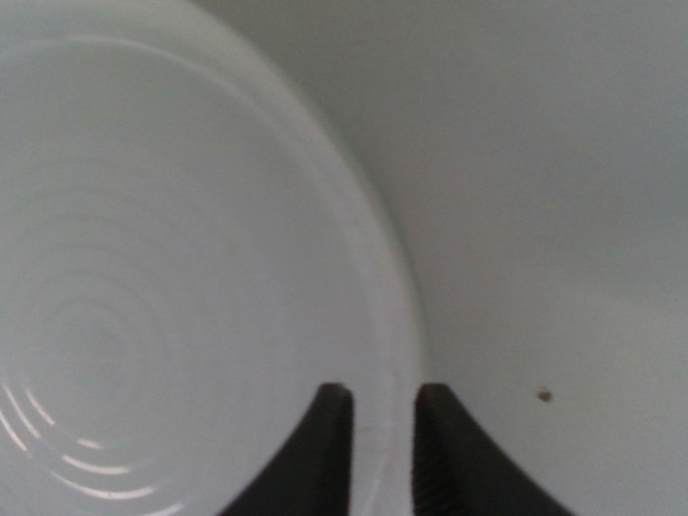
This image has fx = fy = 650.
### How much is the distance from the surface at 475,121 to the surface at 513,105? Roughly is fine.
10 millimetres

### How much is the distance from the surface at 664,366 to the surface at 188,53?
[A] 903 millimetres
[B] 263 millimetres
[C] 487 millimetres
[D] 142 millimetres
D

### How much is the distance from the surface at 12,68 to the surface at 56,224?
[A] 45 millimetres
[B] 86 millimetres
A

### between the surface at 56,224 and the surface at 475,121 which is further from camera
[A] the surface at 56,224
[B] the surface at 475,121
A

